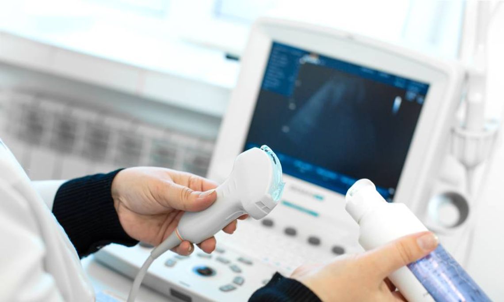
**depth of the black sweater sleeve at (89, 214)
Round it. Reply in plain English.**
The black sweater sleeve at (89, 214) has a depth from the camera of 110 cm.

**the depth at the screen bezel? Round it. Reply in plain English.**
The depth at the screen bezel is 126 cm.

**Which object, the point at (368, 77) or the bottle cap, has more distance to the camera? Reply in plain English.**
In this photo, of the point at (368, 77) and the bottle cap, the more distant one is the point at (368, 77).

